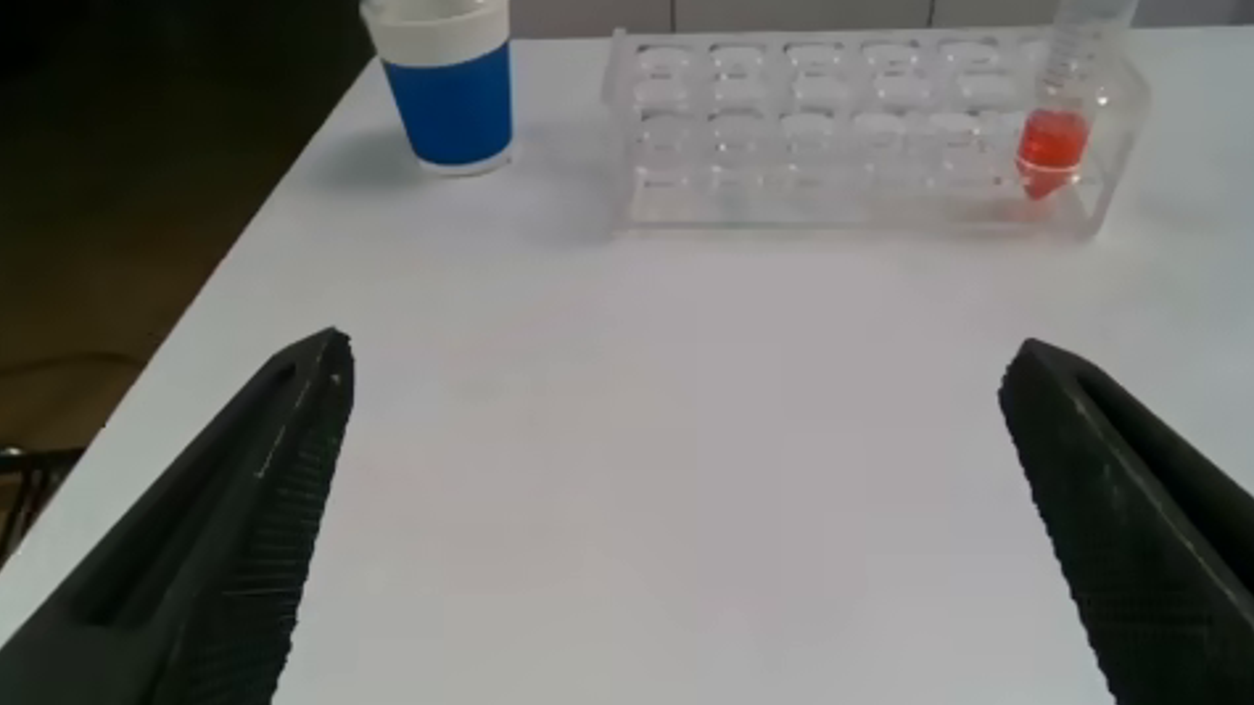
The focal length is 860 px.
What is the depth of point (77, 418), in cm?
148.7
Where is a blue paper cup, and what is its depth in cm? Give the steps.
Pixel: (450, 77)
Opposite edges: (386, 75), (507, 70)
Apparent size = √((507 - 386)² + (75 - 70)²) = 121 px
Physical size ≈ 6.4 cm
Distance from the camera = focal length · physical size / apparent size = 860 · 6.4 / 121 = 45.5 cm
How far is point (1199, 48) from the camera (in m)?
0.535
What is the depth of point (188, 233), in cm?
188.7
